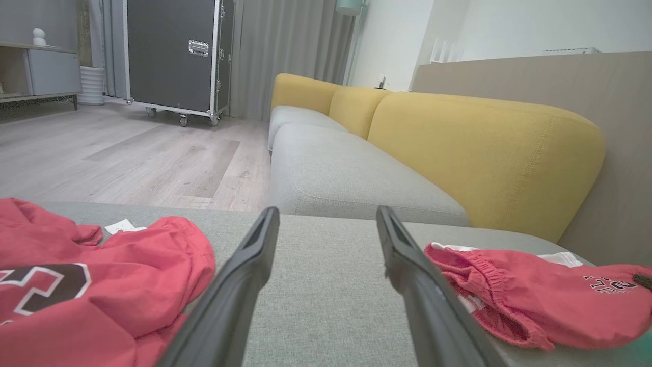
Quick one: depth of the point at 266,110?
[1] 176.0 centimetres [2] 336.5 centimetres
[2] 336.5 centimetres
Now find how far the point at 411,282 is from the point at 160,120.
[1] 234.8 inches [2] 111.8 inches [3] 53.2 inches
[2] 111.8 inches
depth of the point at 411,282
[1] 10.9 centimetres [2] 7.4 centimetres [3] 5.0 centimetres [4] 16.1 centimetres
[2] 7.4 centimetres
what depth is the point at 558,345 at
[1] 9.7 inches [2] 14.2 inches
[1] 9.7 inches
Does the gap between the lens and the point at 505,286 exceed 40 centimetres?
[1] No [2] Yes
[1] No
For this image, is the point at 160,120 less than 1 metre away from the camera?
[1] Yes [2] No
[2] No
